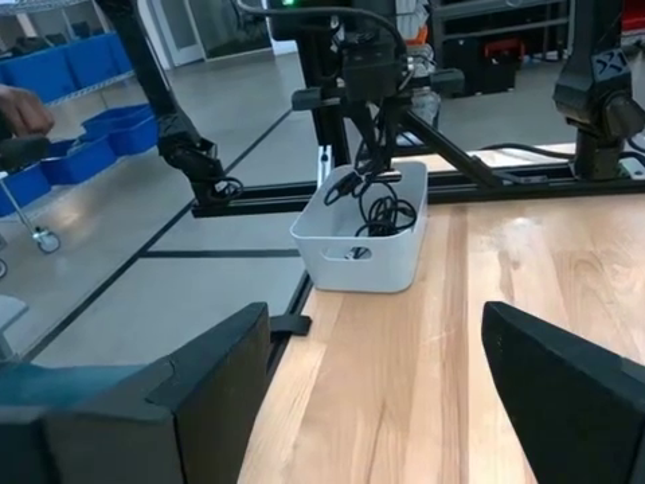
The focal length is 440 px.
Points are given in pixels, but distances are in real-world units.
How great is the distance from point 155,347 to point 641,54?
4399 millimetres

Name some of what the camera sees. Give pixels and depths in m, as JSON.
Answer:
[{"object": "bin", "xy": [363, 249], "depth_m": 0.480}]

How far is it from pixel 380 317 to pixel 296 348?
0.095m

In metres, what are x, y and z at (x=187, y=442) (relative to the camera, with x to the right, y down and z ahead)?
(-0.019, 0.029, 0.062)

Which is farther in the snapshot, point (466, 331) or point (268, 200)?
point (268, 200)

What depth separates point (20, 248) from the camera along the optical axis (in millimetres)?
2875

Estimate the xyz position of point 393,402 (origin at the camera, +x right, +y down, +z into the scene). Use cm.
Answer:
(6.1, 13.9, 37.3)

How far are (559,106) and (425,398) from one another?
0.431 meters

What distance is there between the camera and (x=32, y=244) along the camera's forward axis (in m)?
2.875

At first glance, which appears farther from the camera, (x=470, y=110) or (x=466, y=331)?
(x=470, y=110)

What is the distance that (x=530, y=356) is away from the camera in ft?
0.271

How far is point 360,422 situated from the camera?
363 millimetres

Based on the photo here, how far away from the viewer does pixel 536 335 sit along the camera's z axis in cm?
8.3

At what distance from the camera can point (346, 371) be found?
0.414m

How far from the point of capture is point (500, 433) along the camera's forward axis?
329 mm

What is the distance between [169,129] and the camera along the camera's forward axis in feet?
2.169

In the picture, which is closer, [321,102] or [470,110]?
[321,102]

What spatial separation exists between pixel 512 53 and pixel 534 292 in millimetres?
3976
